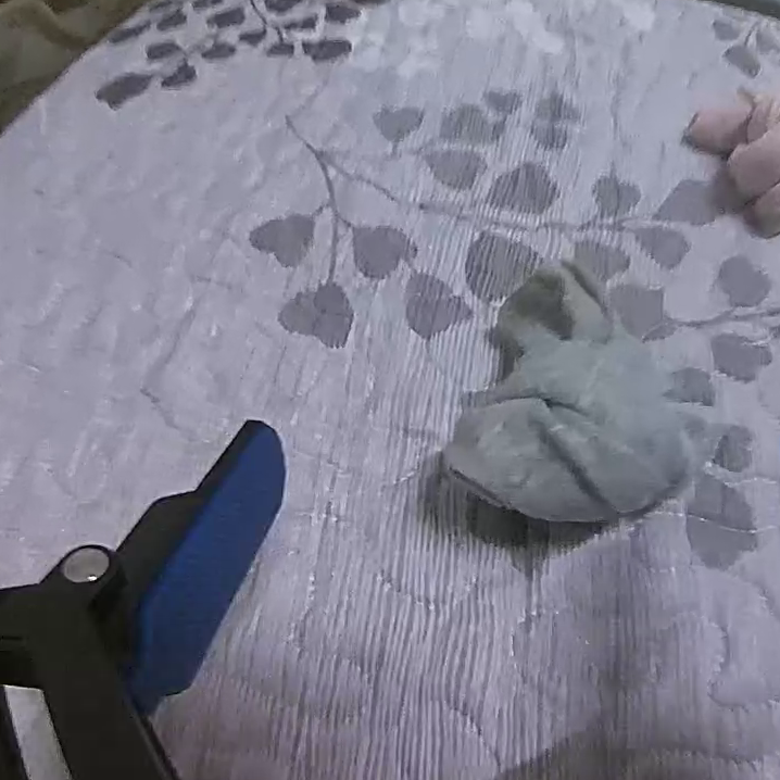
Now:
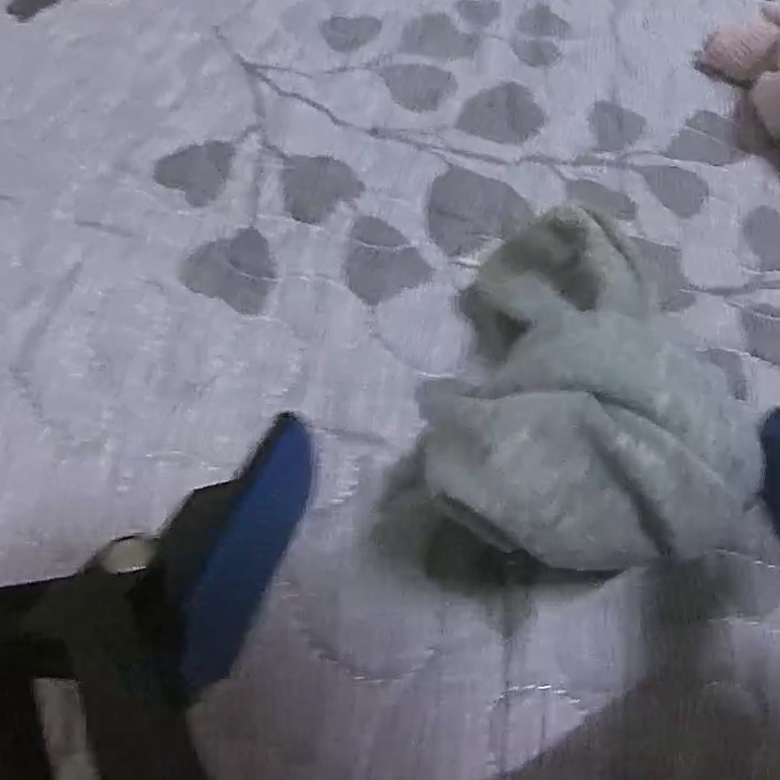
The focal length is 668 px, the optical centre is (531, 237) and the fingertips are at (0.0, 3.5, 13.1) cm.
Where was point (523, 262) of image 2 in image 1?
[525, 306]
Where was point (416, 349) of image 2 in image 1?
[460, 370]
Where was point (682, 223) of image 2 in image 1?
[666, 272]
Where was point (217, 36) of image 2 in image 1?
[288, 126]
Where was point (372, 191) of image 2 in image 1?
[423, 253]
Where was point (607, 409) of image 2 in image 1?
[550, 408]
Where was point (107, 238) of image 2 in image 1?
[215, 290]
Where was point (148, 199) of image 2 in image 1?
[246, 260]
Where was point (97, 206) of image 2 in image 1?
[204, 265]
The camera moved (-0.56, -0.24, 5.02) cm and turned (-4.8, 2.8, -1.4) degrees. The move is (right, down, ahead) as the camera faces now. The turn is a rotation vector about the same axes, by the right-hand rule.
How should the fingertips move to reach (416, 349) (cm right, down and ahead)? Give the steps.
In image 1: (460, 370)
Lens distortion: small
Corrected for the turn = (460, 370) rotated by (4.8, -2.8, 1.4) degrees = (425, 311)
Disparity in y = 311 − 349 = -38 px
Pixels from centre = 311 − 237 = 74 px
Depth = (focal length × move down − pixels from centre × move ahead) ÷ disparity = (668 × (-0.24) − 74 × 5.02) ÷ (-38) = (-160.32 − 371.48) ÷ (-38) = -531.8 ÷ (-38) = 14.0 cm
Right of the camera = (x − centre x) × depth ÷ focal length = (416 − 531) × 14.0 ÷ 668 = -2.4 cm
Down from the camera = (y − centre y) × depth ÷ focal length = (349 − 237) × 14.0 ÷ 668 = 2.3 cm
From the fingertips = (right, down, depth) − fingertips = (-2.4, 2.3, 14.0) − (0.0, 3.5, 13.1) = (-2.4, -1.2, 0.9) cm
Is that point where the fingertips would close? maybe
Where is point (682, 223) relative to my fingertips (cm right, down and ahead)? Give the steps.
In image 1: (666, 272)
Lens distortion: small
Corrected for the turn = (666, 272) rotated by (4.8, -2.8, 1.4) degrees = (632, 219)
Disparity in x = 632 − 682 = -50 px
Pixels from centre = 632 − 531 = 101 px
Depth = (focal length × move right − pixels from centre × move ahead) ÷ disparity = (668 × (-0.56) − 101 × 5.02) ÷ (-50) = (-374.08 − 507.02) ÷ (-50) = -881.1 ÷ (-50) = 17.6 cm
Right of the camera = (x − centre x) × depth ÷ focal length = (682 − 531) × 17.6 ÷ 668 = 4.0 cm
Down from the camera = (y − centre y) × depth ÷ focal length = (223 − 237) × 17.6 ÷ 668 = -0.4 cm
From the fingertips = (right, down, depth) − fingertips = (4.0, -0.4, 17.6) − (0.0, 3.5, 13.1) = (4.0, -3.9, 4.5) cm
Is that point where the fingertips would close? no
